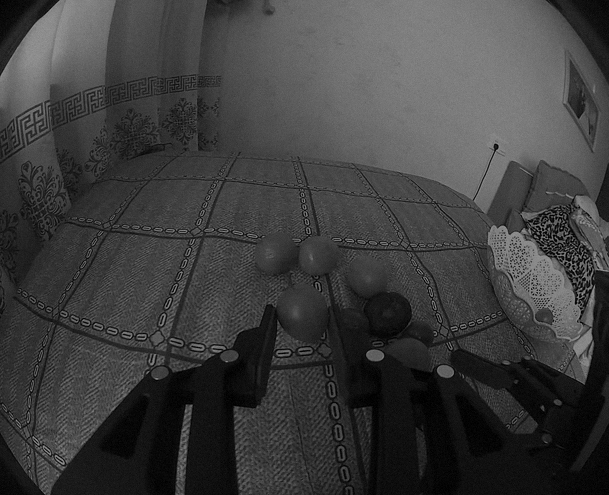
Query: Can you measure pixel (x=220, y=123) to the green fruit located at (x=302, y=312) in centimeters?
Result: 106.0
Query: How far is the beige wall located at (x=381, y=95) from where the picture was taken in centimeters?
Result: 83.7
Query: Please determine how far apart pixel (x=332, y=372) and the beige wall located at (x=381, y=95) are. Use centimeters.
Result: 109.7
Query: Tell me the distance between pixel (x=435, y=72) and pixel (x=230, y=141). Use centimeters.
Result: 104.7
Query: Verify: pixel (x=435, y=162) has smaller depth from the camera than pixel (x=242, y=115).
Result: no
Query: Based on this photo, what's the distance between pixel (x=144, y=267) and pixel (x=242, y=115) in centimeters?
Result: 94.0
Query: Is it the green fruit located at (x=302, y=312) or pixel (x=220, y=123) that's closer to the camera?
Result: green fruit located at (x=302, y=312)
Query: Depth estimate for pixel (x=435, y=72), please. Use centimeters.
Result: 72.4
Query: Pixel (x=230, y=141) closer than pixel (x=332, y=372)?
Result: no
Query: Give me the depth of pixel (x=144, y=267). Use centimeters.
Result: 18.5
